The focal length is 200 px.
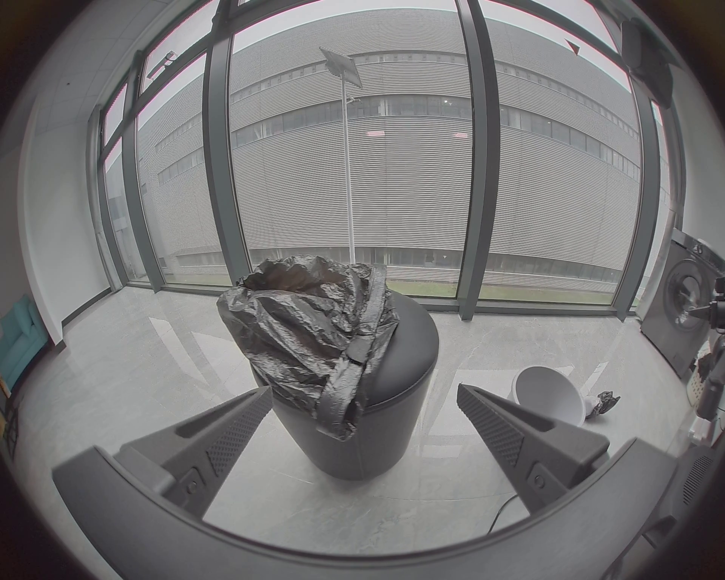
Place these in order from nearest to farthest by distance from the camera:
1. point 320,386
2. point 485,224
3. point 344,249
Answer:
point 320,386 → point 485,224 → point 344,249

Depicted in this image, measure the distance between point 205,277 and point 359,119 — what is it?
160.1cm

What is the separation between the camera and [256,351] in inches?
8.53

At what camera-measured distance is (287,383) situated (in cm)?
19.0

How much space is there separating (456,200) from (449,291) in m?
0.50

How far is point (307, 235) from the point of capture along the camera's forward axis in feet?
3.51

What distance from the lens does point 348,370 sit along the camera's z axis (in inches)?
7.94

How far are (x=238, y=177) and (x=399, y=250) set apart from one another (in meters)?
1.07

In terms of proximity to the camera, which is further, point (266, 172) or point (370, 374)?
point (266, 172)

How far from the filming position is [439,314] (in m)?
1.04

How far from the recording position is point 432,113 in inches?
26.77

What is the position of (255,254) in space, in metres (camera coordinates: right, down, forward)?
(-0.712, -0.236, 1.195)

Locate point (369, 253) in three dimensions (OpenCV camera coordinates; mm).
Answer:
(35, -198, 1057)

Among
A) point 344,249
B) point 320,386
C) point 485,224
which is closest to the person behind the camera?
point 320,386

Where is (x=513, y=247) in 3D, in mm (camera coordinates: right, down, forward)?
(805, -228, 877)

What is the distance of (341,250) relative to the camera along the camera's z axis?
3.535 ft

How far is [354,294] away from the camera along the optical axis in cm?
32.0

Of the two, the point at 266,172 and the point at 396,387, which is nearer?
the point at 396,387

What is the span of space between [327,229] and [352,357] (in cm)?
93.4

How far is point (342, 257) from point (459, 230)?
25.40 inches

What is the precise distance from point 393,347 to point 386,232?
79.9cm

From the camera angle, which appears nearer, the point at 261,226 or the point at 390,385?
the point at 390,385

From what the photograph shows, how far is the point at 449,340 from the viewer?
86.4 centimetres
